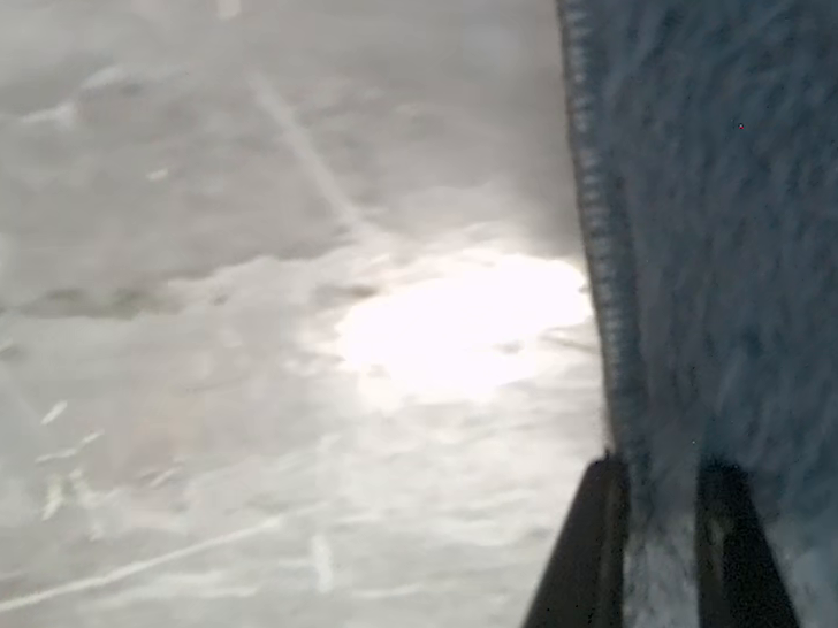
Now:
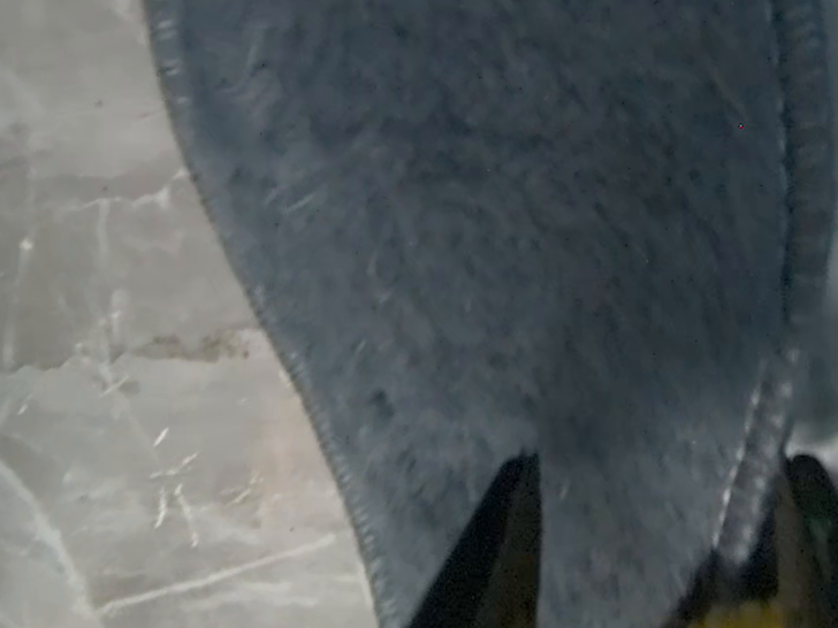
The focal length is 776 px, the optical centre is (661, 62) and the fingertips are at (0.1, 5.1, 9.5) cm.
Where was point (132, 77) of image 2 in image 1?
out of view
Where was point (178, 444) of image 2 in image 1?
[79, 420]
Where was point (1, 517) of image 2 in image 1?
out of view
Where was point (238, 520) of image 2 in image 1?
[158, 505]
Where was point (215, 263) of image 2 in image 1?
[141, 195]
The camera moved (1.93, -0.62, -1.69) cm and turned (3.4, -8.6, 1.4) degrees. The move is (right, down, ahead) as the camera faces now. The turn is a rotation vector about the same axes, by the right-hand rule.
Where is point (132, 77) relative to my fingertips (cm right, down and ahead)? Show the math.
Match in image 1: out of view, so can't triangulate
Depth ~ 10.8 cm
Right of the camera = (x - centre x) * depth / focal length = (132 - 661) * 10.8 / 776 = -7.4 cm
Down from the camera = (y - centre y) * depth / focal length = (77 - 62) * 10.8 / 776 = 0.2 cm
From the fingertips = (right, down, depth) - fingertips = (-7.4, 0.2, 10.8) - (0.1, 5.1, 9.5) = (-7.5, -4.9, 1.3) cm
Between the fingers? no
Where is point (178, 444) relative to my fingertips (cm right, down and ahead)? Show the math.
Match in image 1: (79, 420)
Lens distortion: small
Without the rotation = (79, 420) rotated by (-3.4, 8.6, -1.4) degrees = (239, 453)
Shift in x = 239 - 178 = 61 px
Pixels from centre = 239 - 661 = -422 px
Depth = (focal length * move right - pixels from centre * move ahead) / shift = (776 * 1.93 - (-422) * (-1.69)) / 61 = (1497.68 - 713.18) / 61 = 784.5 / 61 = 12.9 cm
Right of the camera ~ -8.0 cm
Down from the camera ~ 5.9 cm
From the fingertips = (right, down, depth) - fingertips = (-8.0, 5.9, 12.9) - (0.1, 5.1, 9.5) = (-8.1, 0.8, 3.4) cm
Between the fingers? no
